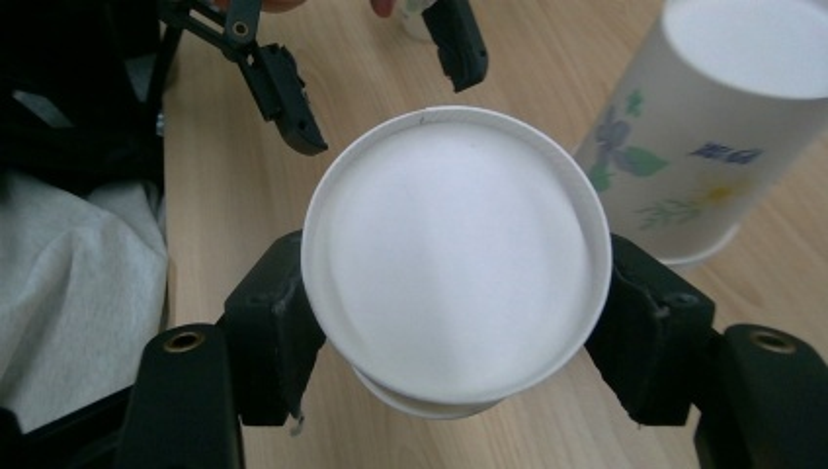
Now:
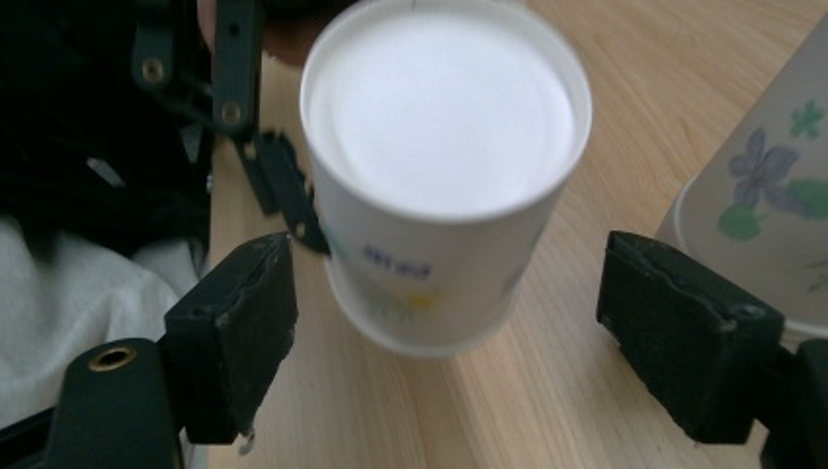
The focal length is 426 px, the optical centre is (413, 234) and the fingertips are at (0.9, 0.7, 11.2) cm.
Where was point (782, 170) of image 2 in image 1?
[622, 139]
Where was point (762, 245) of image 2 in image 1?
[611, 195]
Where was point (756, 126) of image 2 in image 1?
[612, 103]
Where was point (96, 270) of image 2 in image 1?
[53, 210]
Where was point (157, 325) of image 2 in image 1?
[120, 262]
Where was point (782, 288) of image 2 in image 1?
[626, 228]
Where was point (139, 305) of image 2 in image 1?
[100, 243]
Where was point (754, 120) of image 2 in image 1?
[614, 97]
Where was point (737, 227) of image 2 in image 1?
[597, 181]
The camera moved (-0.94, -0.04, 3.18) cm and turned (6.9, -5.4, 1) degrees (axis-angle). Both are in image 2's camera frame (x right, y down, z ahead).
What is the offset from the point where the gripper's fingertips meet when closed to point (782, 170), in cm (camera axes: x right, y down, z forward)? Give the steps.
Match in image 1: (622, 139)
Lens distortion: small
With the camera's turn undone = (622, 139) rotated by (-6.9, 5.4, -1) degrees = (668, 184)
Disparity in x = 668 - 782 = -114 px
Pixels from centre = 668 - 413 = 255 px
Depth = (focal length × move right - pixels from centre × move ahead) / disparity = (426 × (-0.94) - 255 × 3.18) / (-114) = (-400.44 - 810.9) / (-114) = -1211.34 / (-114) = 10.6 cm
Right of the camera = (x - centre x) × depth / focal length = (782 - 413) × 10.6 / 426 = 9.2 cm
Down from the camera = (y - centre y) × depth / focal length = (170 - 234) × 10.6 / 426 = -1.6 cm
Offset = (right, down, depth) - fingertips = (9.2, -1.6, 10.6) - (0.9, 0.7, 11.2) = (8.3, -2.3, -0.6) cm
Is that point where the fingertips would close? no
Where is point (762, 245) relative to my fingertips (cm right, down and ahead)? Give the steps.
Match in image 1: (611, 195)
Lens distortion: small
With the camera's turn undone = (611, 195) rotated by (-6.9, 5.4, -1) degrees = (661, 242)
Disparity in x = 661 - 762 = -101 px
Pixels from centre = 661 - 413 = 248 px
Depth = (focal length × move right - pixels from centre × move ahead) / disparity = (426 × (-0.94) - 248 × 3.18) / (-101) = (-400.44 - 788.64) / (-101) = -1189.08 / (-101) = 11.8 cm
Right of the camera = (x - centre x) × depth / focal length = (762 - 413) × 11.8 / 426 = 9.7 cm
Down from the camera = (y - centre y) × depth / focal length = (245 - 234) × 11.8 / 426 = 0.3 cm
Offset = (right, down, depth) - fingertips = (9.7, 0.3, 11.8) - (0.9, 0.7, 11.2) = (8.8, -0.4, 0.6) cm
Is that point where the fingertips would close? no
